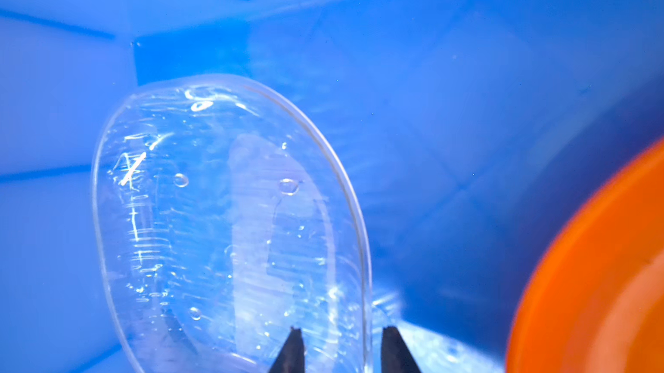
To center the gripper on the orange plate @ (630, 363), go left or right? Right.
